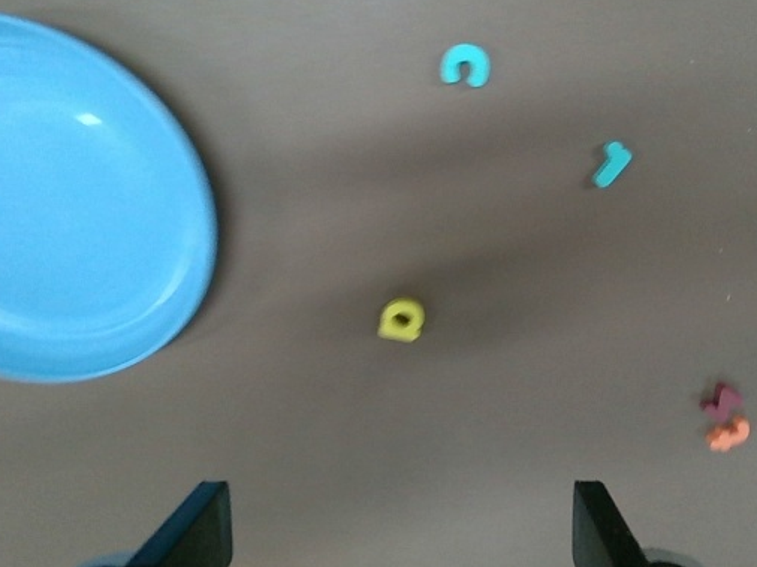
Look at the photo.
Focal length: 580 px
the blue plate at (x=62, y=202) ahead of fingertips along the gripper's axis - 16.1 cm.
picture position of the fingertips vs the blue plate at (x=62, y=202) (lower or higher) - Lower.
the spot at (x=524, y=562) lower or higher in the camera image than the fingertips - Lower.
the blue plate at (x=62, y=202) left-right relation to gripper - Left.
